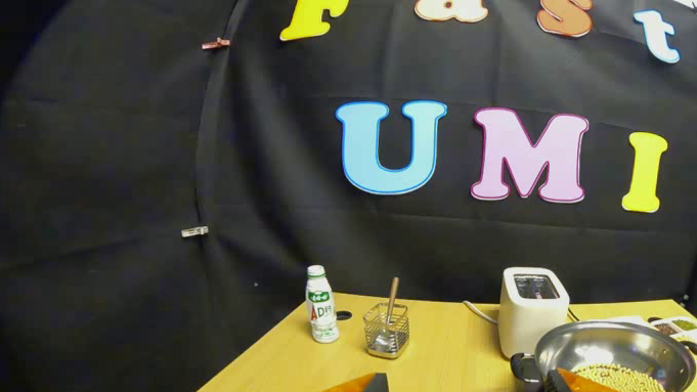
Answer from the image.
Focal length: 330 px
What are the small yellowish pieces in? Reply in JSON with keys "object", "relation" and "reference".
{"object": "small yellowish pieces", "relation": "in", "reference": "metal pan"}
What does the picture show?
A wooden table with a white bottle, a small wire basket, a white appliance and a metal pan of small yellowish pieces, in front of a black cloth with colourful letters.
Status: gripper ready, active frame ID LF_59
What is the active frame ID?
LF_59
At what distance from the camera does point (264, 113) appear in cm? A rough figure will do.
104 cm
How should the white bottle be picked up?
Gently around its sides, keeping it upright.
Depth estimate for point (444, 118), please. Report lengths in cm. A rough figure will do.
92 cm
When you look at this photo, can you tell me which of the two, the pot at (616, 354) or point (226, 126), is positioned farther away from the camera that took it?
point (226, 126)
